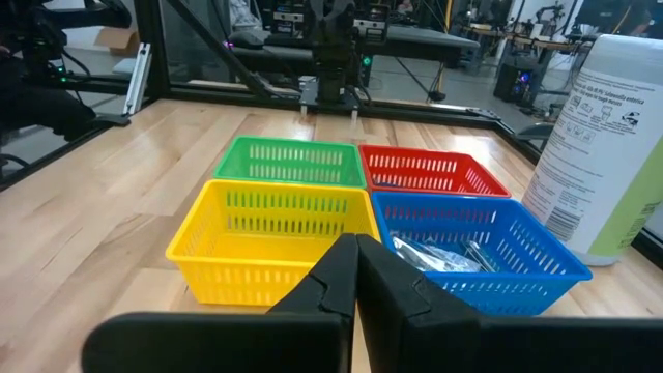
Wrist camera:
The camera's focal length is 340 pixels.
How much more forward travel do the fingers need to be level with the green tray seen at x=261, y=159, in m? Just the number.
0.32

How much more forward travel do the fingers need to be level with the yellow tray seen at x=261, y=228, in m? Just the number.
0.20

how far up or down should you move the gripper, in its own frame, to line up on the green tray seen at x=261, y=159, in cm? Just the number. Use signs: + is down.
6

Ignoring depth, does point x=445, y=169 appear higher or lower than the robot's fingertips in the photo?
higher

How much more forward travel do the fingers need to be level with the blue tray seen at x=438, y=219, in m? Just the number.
0.21

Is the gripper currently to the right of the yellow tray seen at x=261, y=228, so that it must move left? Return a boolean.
true

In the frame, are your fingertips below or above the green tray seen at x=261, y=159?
below

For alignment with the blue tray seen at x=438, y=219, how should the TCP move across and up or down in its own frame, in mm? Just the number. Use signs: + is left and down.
(-100, 92)

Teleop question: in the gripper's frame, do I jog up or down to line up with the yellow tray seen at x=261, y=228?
down

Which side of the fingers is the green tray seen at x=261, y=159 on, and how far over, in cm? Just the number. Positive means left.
10

